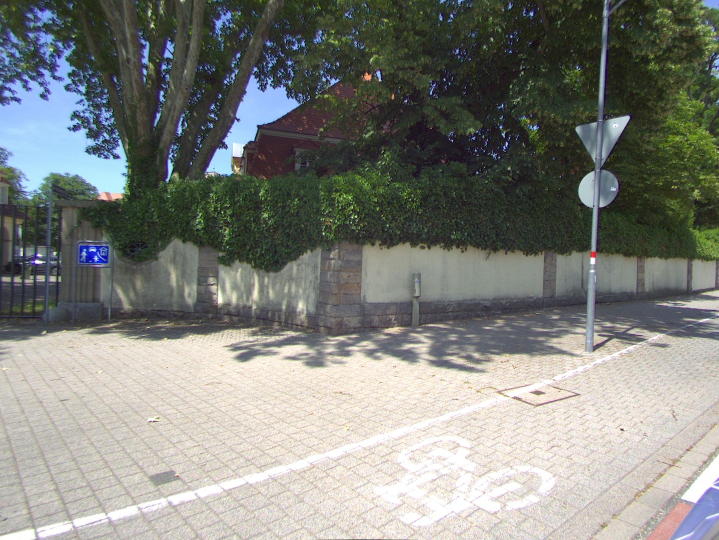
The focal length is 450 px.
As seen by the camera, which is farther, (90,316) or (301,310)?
(90,316)

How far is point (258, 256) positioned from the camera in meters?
10.3

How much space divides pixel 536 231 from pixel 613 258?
15.8ft

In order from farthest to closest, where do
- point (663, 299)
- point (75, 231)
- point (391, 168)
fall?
point (663, 299)
point (75, 231)
point (391, 168)

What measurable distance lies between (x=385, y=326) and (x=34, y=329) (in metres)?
7.47

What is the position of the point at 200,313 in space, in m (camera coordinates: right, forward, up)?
(-3.89, 11.02, -1.03)

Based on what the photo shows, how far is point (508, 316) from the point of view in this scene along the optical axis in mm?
10463

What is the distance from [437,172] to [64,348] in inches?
301

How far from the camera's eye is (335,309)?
8.48 meters

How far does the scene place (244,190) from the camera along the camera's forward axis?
10205mm

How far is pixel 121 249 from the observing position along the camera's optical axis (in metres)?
11.4

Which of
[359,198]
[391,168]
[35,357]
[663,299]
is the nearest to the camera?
[35,357]

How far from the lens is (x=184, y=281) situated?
1123 centimetres

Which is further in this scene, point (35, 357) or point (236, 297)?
point (236, 297)

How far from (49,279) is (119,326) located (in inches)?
81.5

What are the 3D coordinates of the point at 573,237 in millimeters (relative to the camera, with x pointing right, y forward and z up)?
(5953, 12305, 855)

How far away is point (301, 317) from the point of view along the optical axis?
941cm

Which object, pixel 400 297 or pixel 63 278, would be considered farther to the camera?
pixel 63 278

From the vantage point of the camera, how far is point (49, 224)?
11.4 meters

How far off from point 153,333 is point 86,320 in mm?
3552

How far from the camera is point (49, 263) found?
10.3 metres

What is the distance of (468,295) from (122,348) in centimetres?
714

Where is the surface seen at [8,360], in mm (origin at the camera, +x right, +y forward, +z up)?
(-4998, 6451, -1236)
